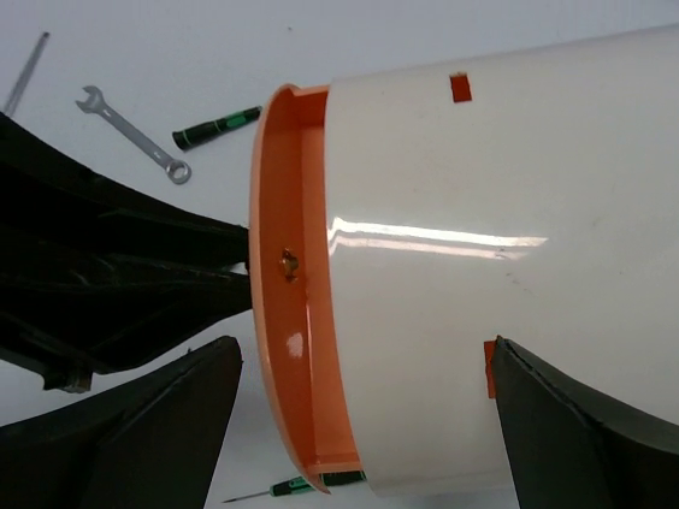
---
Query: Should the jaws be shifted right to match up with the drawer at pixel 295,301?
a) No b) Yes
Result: a) No
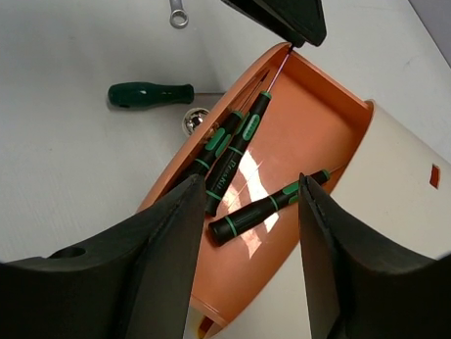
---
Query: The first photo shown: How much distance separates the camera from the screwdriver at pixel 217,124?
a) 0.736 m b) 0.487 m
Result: b) 0.487 m
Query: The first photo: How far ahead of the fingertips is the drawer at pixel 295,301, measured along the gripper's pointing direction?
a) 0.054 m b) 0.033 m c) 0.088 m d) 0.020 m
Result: a) 0.054 m
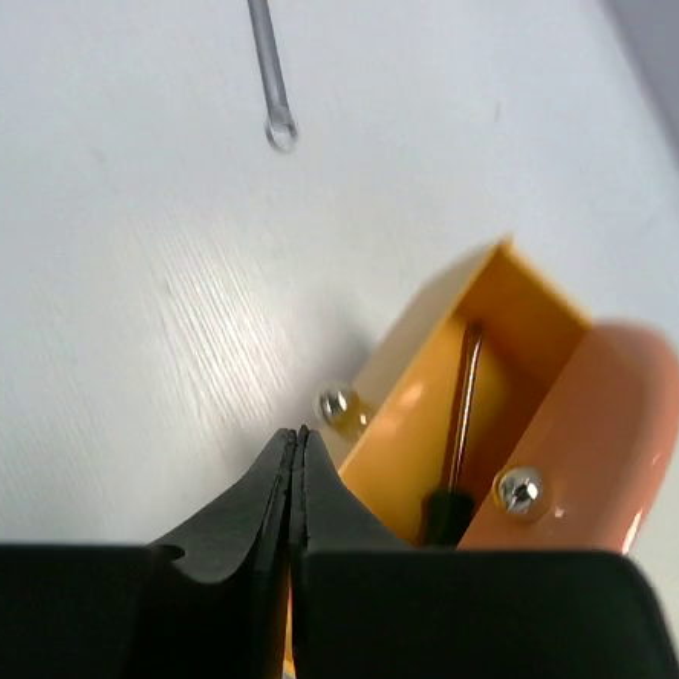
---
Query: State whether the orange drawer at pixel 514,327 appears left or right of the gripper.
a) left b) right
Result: b) right
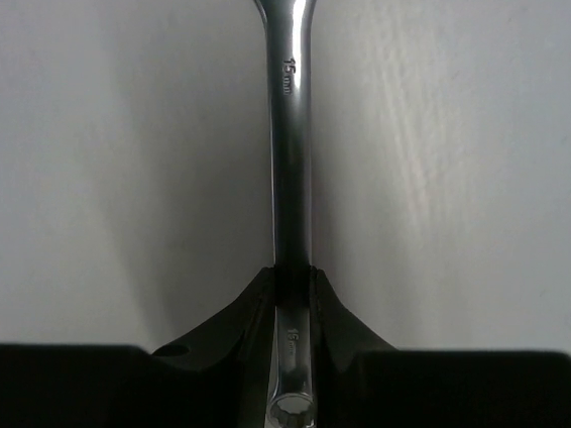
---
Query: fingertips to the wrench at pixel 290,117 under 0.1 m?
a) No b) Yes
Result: b) Yes
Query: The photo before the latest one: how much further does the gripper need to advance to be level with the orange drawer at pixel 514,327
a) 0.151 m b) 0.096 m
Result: a) 0.151 m
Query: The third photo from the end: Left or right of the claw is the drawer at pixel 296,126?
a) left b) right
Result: b) right
